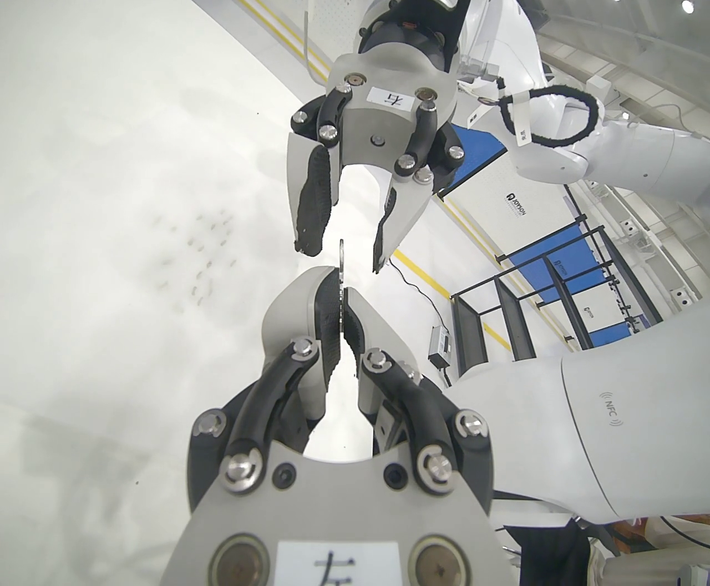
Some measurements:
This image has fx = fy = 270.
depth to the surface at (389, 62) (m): 0.141
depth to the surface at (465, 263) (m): 3.078
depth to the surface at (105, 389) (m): 0.158
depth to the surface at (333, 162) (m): 0.138
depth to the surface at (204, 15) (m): 0.393
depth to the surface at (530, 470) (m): 0.308
